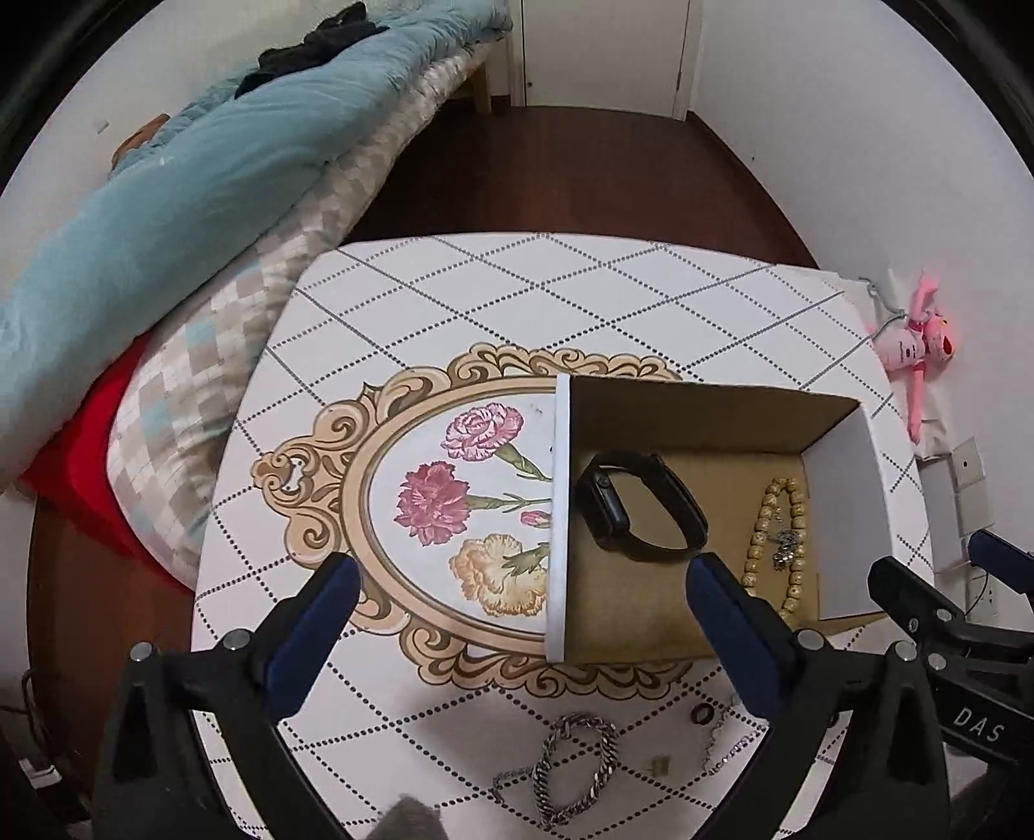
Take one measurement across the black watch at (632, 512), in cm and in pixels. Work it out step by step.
True span ≈ 5.4 cm
Opposite edges: (593, 538), (681, 482)
Span in the image = √((681 − 593)² + (538 − 482)²) = 104 px
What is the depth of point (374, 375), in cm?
25.2
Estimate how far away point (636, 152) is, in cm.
121.1
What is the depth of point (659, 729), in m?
0.16
